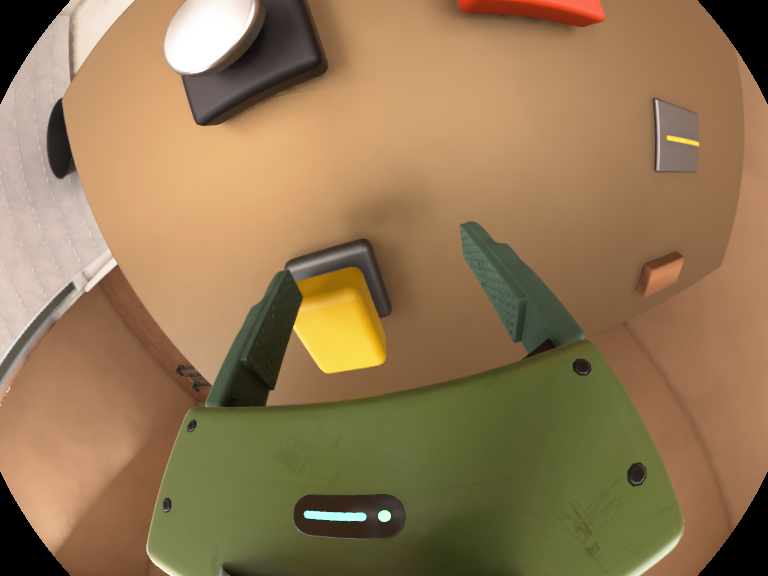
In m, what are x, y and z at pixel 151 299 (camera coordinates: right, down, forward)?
(-0.305, 0.015, 0.239)

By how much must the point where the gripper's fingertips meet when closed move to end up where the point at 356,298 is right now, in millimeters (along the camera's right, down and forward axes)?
(-13, 22, 21)

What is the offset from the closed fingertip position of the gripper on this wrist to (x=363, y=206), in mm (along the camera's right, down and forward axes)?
(-11, -49, 49)

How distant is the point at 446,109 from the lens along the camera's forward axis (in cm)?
15.1

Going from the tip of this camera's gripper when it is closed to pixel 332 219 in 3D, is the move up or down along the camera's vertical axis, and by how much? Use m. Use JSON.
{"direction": "up", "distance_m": 0.040}

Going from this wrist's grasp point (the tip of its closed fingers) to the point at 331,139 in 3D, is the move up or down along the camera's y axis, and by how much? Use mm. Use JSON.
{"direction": "up", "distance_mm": 94}

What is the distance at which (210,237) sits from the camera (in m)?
0.201

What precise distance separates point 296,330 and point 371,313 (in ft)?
0.188

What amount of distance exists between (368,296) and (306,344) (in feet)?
0.199

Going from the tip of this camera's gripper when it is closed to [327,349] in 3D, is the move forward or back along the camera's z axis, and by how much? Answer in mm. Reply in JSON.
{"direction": "forward", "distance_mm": 45}

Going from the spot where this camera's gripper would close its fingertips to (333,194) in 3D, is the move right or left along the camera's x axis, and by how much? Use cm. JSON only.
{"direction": "left", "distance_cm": 3.4}

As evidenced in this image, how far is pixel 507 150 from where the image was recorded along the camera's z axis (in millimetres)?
167

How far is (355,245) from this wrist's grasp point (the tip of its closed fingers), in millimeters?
58

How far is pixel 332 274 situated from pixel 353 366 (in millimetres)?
77

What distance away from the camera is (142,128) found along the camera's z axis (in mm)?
129

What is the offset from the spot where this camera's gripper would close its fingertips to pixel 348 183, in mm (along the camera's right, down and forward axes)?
(-22, -65, 38)

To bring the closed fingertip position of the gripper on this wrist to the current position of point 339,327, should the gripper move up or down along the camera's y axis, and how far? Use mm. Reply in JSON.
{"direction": "down", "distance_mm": 43}

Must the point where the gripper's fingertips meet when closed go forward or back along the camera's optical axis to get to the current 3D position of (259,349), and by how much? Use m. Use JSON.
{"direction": "back", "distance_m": 0.048}

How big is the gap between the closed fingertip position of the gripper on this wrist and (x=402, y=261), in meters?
0.081

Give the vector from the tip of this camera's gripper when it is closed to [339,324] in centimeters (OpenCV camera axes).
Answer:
(-2.6, 4.0, 3.0)
